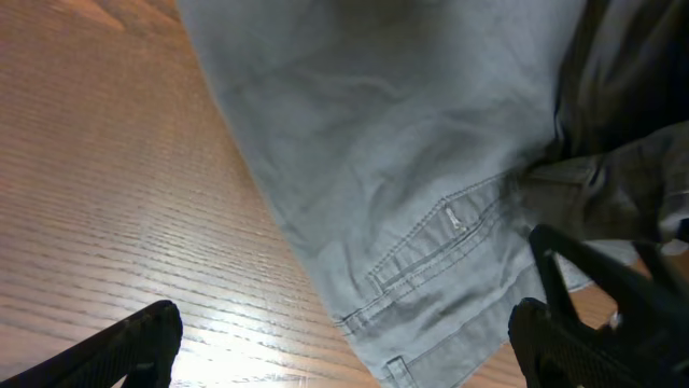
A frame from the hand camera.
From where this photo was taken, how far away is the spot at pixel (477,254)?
26.3 centimeters

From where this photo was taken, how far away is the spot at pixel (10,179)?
18.5 centimeters

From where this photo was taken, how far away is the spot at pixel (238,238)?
22.0 centimeters

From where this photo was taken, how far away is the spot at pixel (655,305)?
12.9 centimeters

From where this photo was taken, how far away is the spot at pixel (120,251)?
20.3 centimeters

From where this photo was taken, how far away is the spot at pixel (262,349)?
23.2 centimeters

